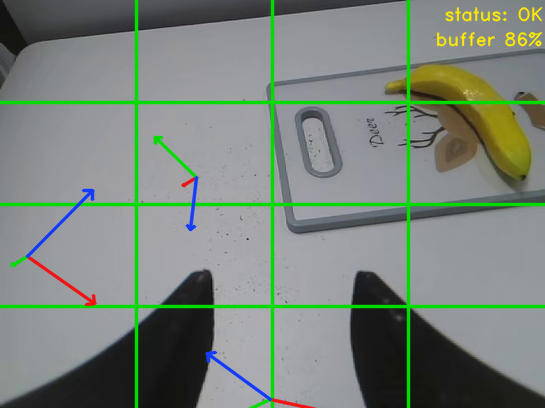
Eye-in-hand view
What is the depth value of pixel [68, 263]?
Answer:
39.1 centimetres.
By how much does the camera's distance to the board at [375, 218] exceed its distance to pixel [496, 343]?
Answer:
7.4 centimetres.
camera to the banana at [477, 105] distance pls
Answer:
44.4 centimetres.
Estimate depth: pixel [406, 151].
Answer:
45.0 centimetres.
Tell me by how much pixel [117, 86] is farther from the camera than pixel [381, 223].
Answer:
17.7 centimetres.
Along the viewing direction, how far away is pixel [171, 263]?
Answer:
38.1 centimetres.
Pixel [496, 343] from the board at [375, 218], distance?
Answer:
13.6 centimetres.
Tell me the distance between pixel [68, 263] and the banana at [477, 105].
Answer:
43.7 centimetres.
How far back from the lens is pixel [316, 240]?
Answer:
38.8 centimetres.
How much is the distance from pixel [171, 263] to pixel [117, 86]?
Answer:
30.8 centimetres.
